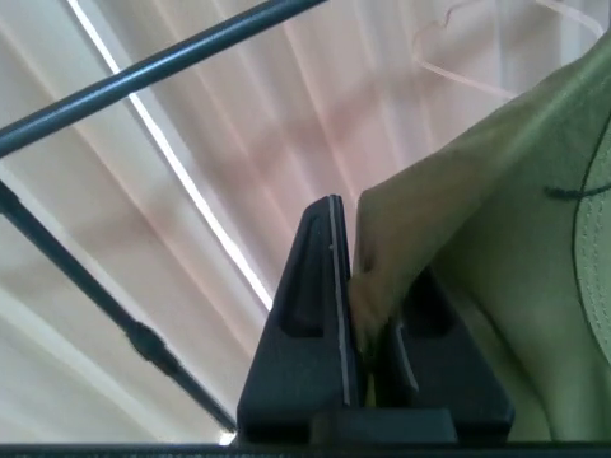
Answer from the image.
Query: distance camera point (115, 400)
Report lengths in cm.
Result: ~106cm
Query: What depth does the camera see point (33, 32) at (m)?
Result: ~0.58m
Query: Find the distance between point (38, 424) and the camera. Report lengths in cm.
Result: ~102cm
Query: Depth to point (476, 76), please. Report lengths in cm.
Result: ~82cm
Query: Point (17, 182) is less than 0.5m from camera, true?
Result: no
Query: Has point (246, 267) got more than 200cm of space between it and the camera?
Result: no
